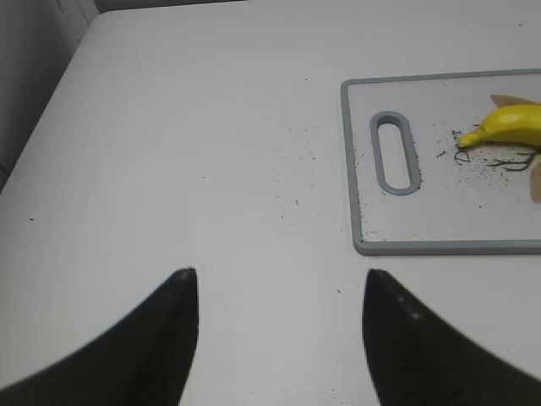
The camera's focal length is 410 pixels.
Which sits closer to the camera, the board at pixel (439, 245) or the spot at (31, 144), in this frame?
Answer: the board at pixel (439, 245)
How distant is the board at pixel (439, 245) from the spot at (181, 251)? Use millimetres. Roughly is fine.
Answer: 231 mm
What distance separates the spot at (359, 178) from the camera? Use millimetres. Roughly is fine.
Answer: 410 mm
How far away does the spot at (301, 101) sit from the point where this was shot? Use millimetres. Roughly is fine.
Answer: 490 mm
I'd like to know the distance between the spot at (301, 101) and the spot at (359, 178). Use millimetres. Roughly is fine.
Answer: 134 mm
What's the spatial distance between the spot at (170, 194) and the spot at (31, 144)? Use millimetres. Roughly is fine.
Answer: 202 mm
